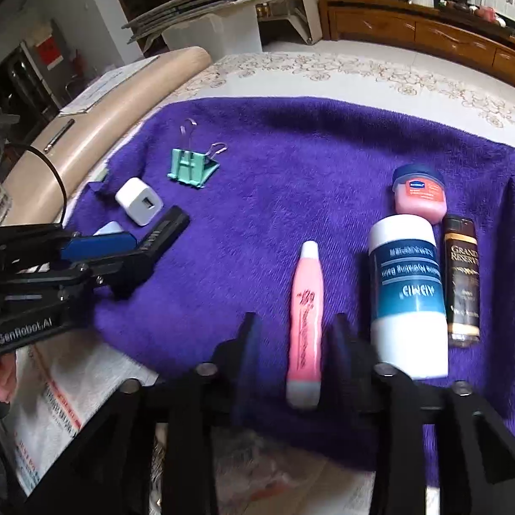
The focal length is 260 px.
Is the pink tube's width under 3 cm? yes
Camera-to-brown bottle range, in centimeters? The camera is 11.8 cm from the brown bottle.
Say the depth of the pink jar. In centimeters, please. Approximately 13.8 cm.
